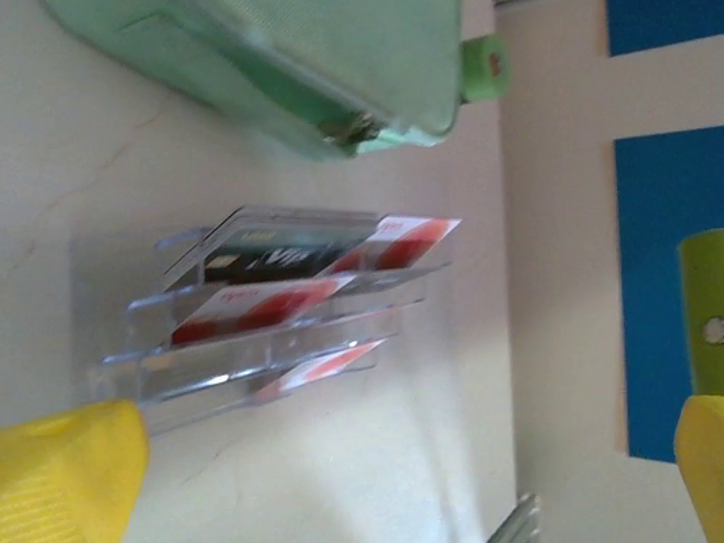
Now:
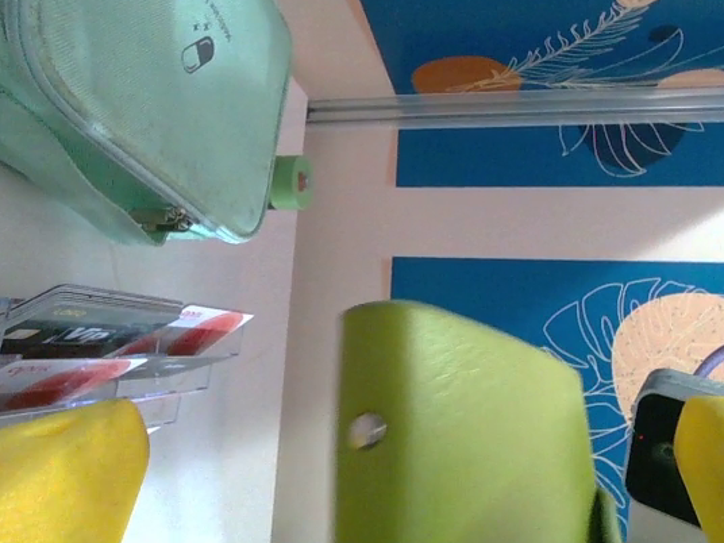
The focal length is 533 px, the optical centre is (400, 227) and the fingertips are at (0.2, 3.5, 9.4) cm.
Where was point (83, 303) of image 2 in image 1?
[268, 224]
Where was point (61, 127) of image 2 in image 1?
[223, 43]
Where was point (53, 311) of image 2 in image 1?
[241, 235]
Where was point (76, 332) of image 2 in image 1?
[275, 255]
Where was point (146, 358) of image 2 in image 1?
[353, 275]
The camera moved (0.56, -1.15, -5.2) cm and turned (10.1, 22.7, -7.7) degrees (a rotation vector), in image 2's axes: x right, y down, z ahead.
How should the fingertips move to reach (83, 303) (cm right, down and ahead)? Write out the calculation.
In image 1: (268, 224)
Lens distortion: small
With the camera's turn undone = (268, 224) rotated by (-10.1, -22.7, 7.7) degrees = (-5, 291)
Parallax in x = -5 - 83 = -88 px
Pixels from centre = -5 - 400 = -405 px
Depth = (focal length * move right - pixels from centre * move ahead) / parallax = (533 * 0.56 - (-405) * (-5.2)) / (-88) = (298.48 - 2106) / (-88) = -1807.52 / (-88) = 20.5 cm
Right of the camera ≈ -12.3 cm
Down from the camera ≈ 3.0 cm
Offset = (right, down, depth) - fingertips = (-12.3, 3.0, 20.5) - (0.2, 3.5, 9.4) = (-12.5, -0.5, 11.1) cm
Between the fingers? no
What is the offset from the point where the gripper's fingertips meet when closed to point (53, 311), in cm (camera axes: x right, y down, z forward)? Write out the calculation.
In image 1: (241, 235)
Lens distortion: small
With the camera's turn undone = (241, 235) rotated by (-10.1, -22.7, 7.7) degrees = (-49, 301)
Parallax in x = -49 - 53 = -102 px
Pixels from centre = -49 - 400 = -449 px
Depth = (focal length * move right - pixels from centre * move ahead) / parallax = (533 * 0.56 - (-449) * (-5.2)) / (-102) = (298.48 - 2334.8) / (-102) = -2036.32 / (-102) = 20.0 cm
Right of the camera ≈ -13.2 cm
Down from the camera ≈ 3.2 cm
Offset = (right, down, depth) - fingertips = (-13.2, 3.2, 20.0) - (0.2, 3.5, 9.4) = (-13.4, -0.3, 10.6) cm
Between the fingers? no
